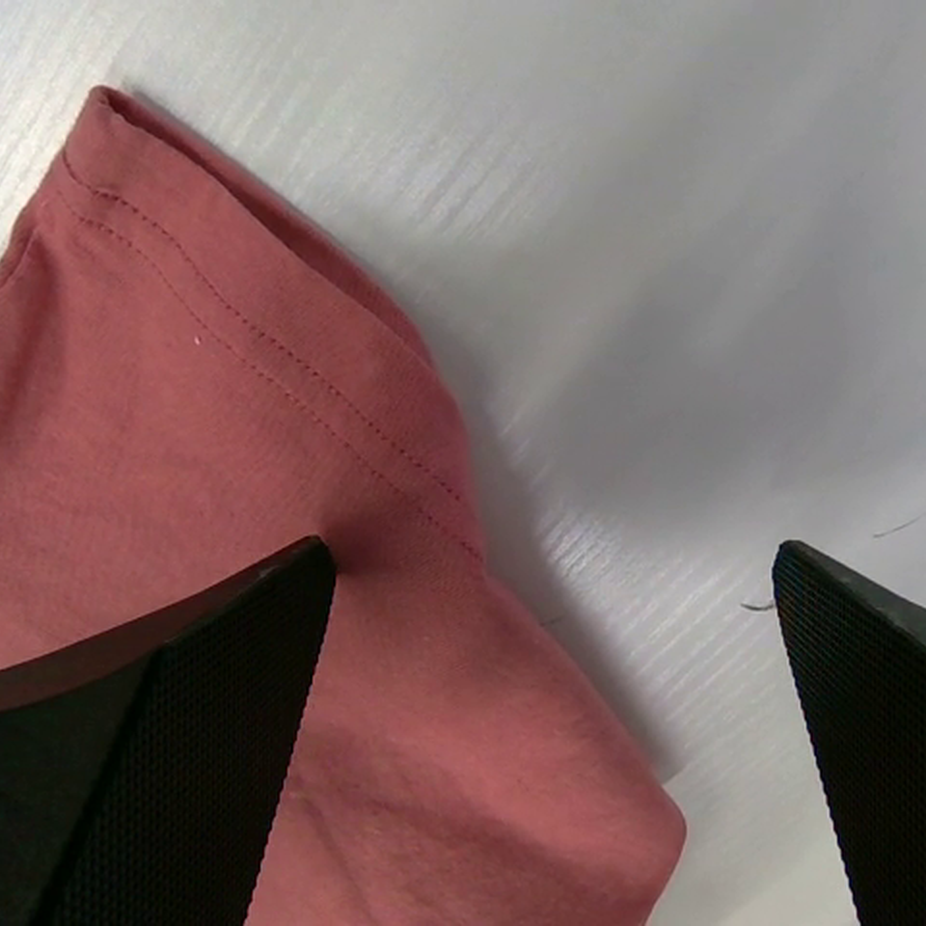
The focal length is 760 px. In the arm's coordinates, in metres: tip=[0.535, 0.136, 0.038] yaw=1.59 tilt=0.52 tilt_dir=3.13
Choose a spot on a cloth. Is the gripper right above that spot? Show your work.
Cloth: pixel (184, 390)
Going straight down, the gripper lands at: (548, 514)
Error right in the image ≈ -0.071 m
Error up in the image ≈ 0.030 m
Image right, in the arm's axes = (cos(yaw), sin(yaw)) = (cos(1.59), sin(1.59)) = (-0.019, 1.000)
Image up, in the arm's axes = (-sin(yaw), cos(yaw)) = (-1.000, -0.019)
Move = error right × image right + error up × image up = -0.071 × (-0.019, 1.000) + 0.030 × (-1.000, -0.019) = (-0.029, -0.072) m
Target = tip + move = (0.535, 0.136) + (-0.029, -0.072) = (0.506, 0.064) m
Distance to move = √((-0.029)² + (-0.072)²) = 0.078 m
Lined up (within 0.02 m)? 0.078 ≥ 0.02, so no
